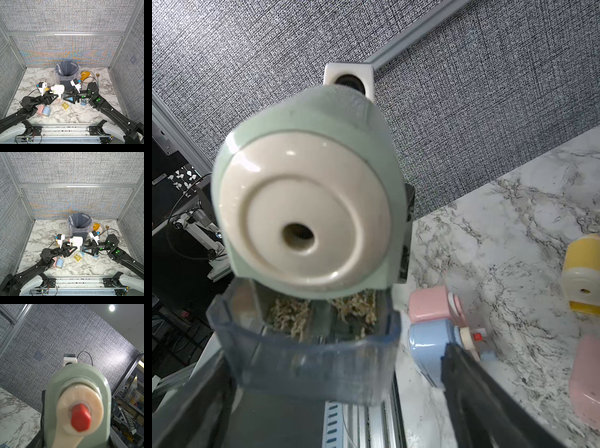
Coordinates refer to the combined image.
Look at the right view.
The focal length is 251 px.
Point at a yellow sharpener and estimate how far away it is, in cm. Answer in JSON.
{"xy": [591, 275], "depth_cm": 29.3}
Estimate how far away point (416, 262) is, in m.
0.595
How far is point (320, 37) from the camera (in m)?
0.595
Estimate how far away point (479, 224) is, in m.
0.572
